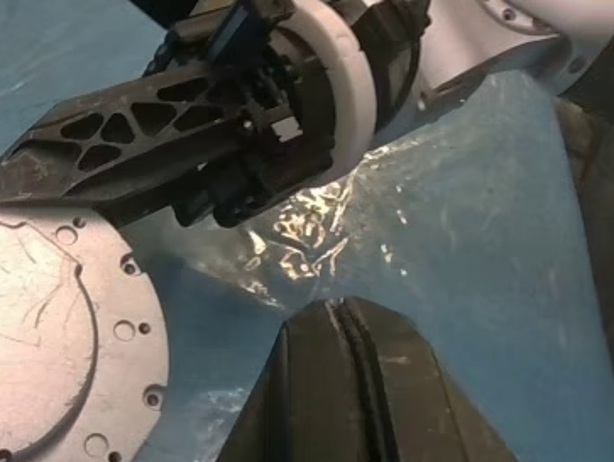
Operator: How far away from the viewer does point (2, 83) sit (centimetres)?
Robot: 29.1 centimetres
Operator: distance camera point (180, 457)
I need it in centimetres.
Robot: 17.6 centimetres
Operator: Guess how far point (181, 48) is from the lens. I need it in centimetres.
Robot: 19.2 centimetres
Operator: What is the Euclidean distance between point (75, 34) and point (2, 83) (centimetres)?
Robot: 6.6 centimetres
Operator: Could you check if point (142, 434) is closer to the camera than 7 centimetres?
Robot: no
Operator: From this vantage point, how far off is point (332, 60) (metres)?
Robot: 0.197 metres
